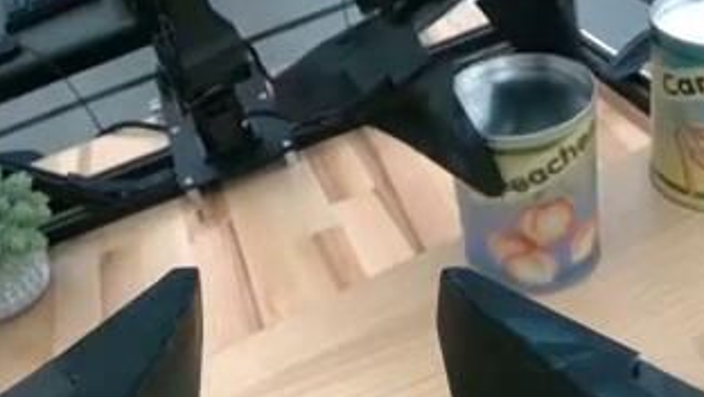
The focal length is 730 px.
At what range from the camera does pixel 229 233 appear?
698mm

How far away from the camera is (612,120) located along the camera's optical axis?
2.321 feet

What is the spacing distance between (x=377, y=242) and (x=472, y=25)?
0.341 m

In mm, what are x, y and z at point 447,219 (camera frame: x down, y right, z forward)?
(18, 80, 651)

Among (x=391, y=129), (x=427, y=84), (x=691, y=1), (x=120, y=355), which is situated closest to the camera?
(x=120, y=355)

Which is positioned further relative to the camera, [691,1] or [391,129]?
[691,1]

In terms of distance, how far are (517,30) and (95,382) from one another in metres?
0.337

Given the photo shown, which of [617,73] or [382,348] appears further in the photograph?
[617,73]

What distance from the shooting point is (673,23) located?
0.359 meters

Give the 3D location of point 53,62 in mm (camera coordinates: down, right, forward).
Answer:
(-195, -427, 995)

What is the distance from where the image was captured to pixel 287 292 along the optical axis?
2.052 feet

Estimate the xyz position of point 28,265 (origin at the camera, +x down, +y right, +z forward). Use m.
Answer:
(0.062, -0.299, 0.647)

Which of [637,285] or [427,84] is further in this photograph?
[637,285]

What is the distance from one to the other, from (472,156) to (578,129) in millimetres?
46

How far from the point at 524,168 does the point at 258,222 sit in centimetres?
41.2

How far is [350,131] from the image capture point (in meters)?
0.786

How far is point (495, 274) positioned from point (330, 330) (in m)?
0.089

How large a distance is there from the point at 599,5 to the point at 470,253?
8.243ft

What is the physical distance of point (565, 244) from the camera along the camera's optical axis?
36.1cm

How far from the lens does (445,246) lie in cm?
42.1

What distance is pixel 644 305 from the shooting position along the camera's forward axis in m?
0.365

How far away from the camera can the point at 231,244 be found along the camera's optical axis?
2.251 feet

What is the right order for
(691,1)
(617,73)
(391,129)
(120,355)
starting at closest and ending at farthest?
(120,355) < (391,129) < (691,1) < (617,73)
